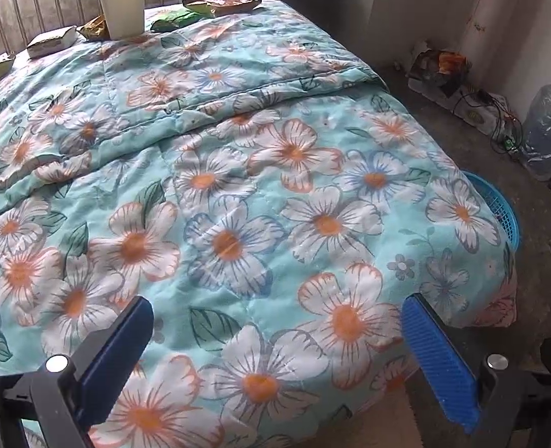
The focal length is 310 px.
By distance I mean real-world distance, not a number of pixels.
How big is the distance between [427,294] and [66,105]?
0.358 meters

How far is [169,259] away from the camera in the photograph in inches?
7.27

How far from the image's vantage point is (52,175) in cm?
20.5

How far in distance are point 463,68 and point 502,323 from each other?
128.0 cm

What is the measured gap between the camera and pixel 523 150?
1.027 m

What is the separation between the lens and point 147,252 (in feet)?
0.610

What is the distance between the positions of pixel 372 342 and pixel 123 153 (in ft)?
0.751

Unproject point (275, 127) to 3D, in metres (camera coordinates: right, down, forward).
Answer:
(0.000, -0.082, 0.258)

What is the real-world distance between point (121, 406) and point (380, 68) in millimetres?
1596

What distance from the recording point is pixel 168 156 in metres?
0.234

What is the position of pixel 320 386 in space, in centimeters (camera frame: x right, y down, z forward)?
(2.4, 8.6, 14.9)

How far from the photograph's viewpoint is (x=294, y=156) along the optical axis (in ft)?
0.792

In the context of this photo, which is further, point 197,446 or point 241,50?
point 241,50

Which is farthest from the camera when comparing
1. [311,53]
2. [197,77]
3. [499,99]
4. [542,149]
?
[499,99]

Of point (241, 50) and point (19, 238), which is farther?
point (241, 50)

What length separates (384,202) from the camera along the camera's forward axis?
22.0cm

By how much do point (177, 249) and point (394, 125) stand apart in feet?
0.754

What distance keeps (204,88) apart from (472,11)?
1.466 metres

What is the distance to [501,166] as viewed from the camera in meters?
1.023

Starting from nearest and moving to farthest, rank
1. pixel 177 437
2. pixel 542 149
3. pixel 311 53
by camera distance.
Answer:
1. pixel 177 437
2. pixel 311 53
3. pixel 542 149

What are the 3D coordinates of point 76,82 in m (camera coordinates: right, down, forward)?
(-0.224, -0.156, 0.271)

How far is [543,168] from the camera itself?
3.226 feet

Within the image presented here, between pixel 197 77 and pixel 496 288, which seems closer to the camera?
pixel 496 288
